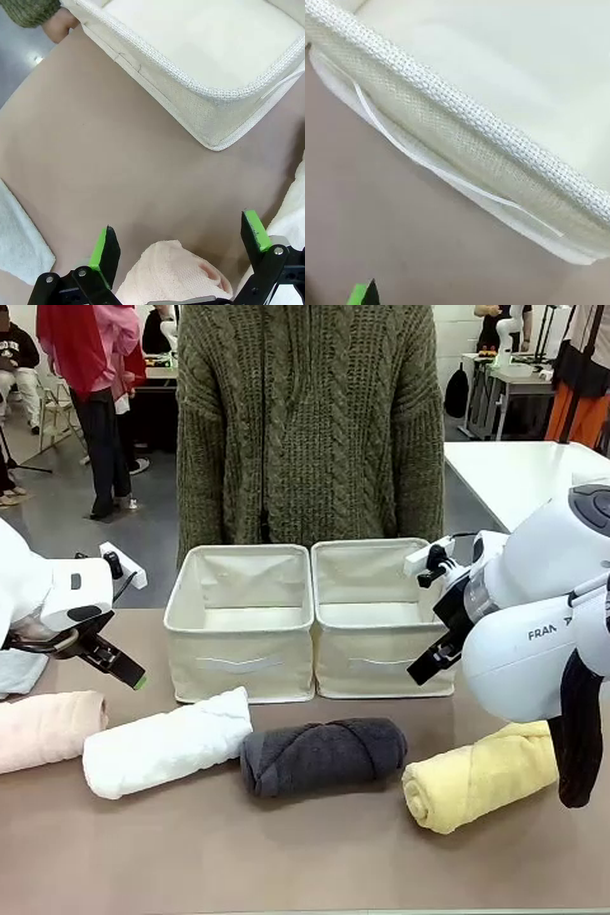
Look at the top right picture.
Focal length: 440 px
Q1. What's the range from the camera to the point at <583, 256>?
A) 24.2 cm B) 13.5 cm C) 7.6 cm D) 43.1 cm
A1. A

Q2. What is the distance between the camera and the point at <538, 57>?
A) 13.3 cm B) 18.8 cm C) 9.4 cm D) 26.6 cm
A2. D

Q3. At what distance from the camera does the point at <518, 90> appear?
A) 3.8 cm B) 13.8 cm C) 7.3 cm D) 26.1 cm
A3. D

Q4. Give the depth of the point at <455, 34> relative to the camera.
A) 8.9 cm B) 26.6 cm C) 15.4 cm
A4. B

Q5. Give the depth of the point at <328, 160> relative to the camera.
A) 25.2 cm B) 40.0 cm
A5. A

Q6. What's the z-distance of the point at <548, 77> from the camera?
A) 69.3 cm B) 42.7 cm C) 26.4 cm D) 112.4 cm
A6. C

